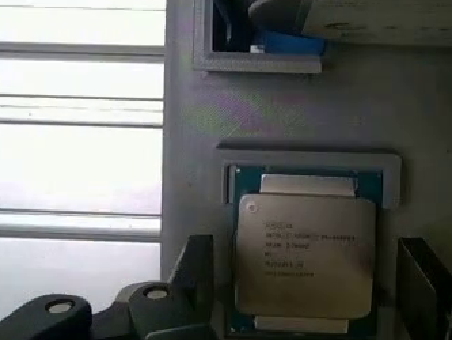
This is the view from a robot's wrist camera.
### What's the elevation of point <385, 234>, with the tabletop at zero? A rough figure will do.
0 mm

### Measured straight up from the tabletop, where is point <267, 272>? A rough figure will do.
15 mm

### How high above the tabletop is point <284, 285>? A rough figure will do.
15 mm

